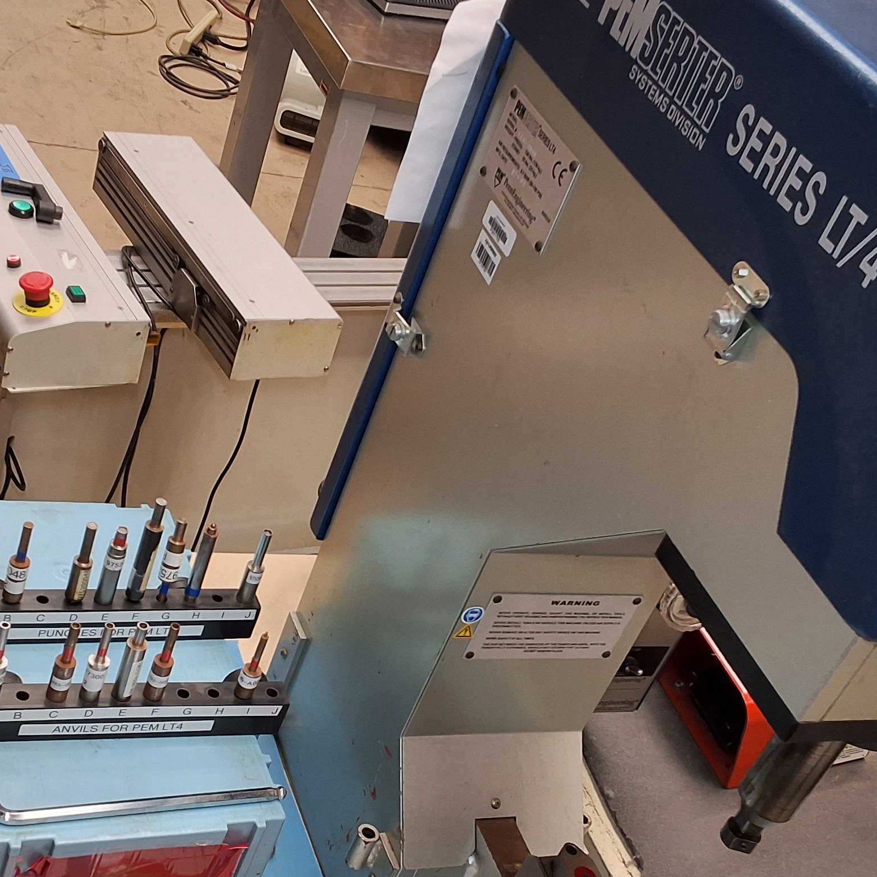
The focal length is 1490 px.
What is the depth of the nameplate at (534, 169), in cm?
104.6
